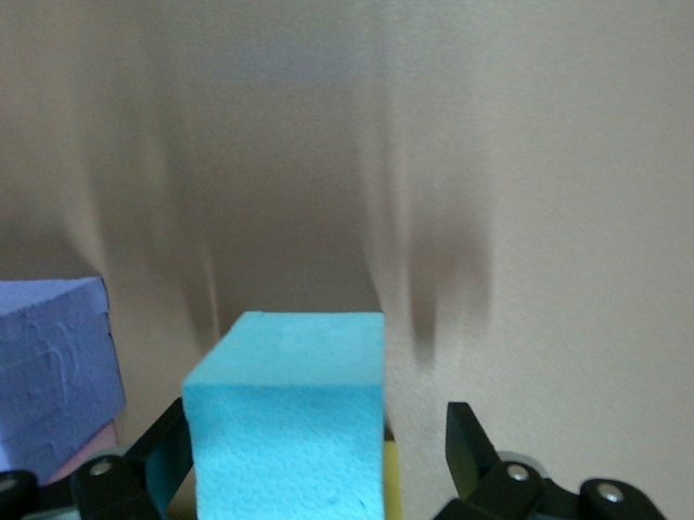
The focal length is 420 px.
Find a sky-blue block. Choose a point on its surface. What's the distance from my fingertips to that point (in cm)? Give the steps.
Where the fingertips would meet: at (324, 423), depth ~ 16.4 cm
Sky-blue block: at (287, 423), depth ~ 11.6 cm
Forward = object depth - fingertip depth = 11.6 - 16.4 = -4.8 cm
Right of the fingertips ~ -0.7 cm
Down from the fingertips ~ -1.9 cm
Total distance = sqrt(forward**2 + right**2 + down**2) = sqrt((-4.8)**2 + (-0.7)**2 + (-1.9)**2) = 5.2 cm
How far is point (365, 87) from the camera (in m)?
0.156
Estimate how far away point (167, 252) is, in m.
0.174
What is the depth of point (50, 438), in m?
0.149
